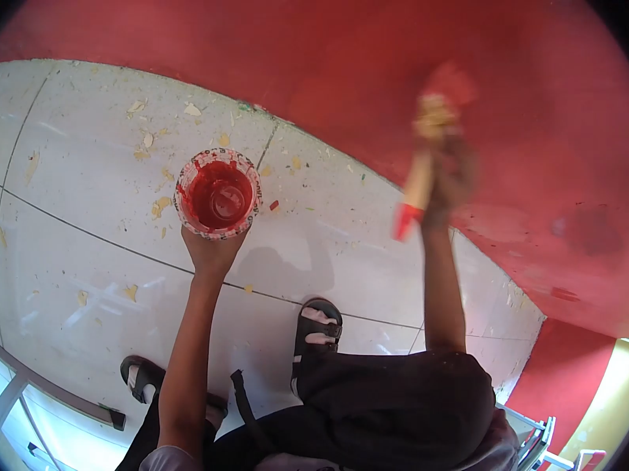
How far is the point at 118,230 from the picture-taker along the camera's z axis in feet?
1.080

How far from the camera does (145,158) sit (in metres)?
0.336

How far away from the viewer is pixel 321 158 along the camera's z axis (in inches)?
18.62

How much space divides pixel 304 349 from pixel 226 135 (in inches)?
16.94

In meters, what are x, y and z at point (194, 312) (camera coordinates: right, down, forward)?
(-0.154, 0.099, 0.274)

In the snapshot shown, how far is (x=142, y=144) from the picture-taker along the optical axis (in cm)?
32.8

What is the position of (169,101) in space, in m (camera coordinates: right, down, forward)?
(-0.264, -0.254, 0.339)

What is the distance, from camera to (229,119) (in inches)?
15.38

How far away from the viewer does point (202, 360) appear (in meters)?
0.277

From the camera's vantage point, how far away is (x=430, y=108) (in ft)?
0.646

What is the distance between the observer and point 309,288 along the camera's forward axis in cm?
77.1

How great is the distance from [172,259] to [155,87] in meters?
0.333

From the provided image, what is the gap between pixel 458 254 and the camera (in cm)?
71.1

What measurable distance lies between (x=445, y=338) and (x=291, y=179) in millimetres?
385

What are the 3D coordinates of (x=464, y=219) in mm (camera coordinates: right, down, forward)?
(406, -47, 564)

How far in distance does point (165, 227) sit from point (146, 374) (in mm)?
290
